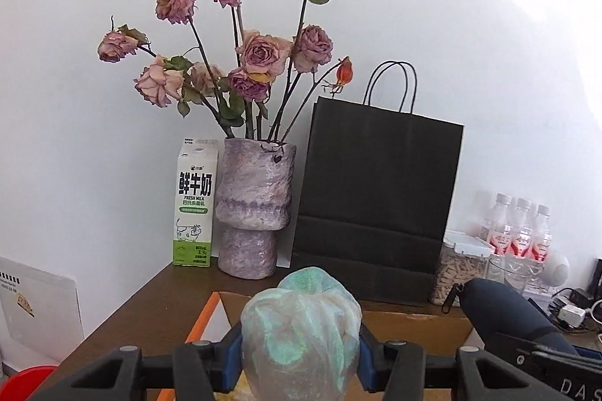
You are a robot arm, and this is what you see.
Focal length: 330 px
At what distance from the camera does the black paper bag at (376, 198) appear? Maybe 53 cm.
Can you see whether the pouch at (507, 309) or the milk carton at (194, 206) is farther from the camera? The milk carton is farther.
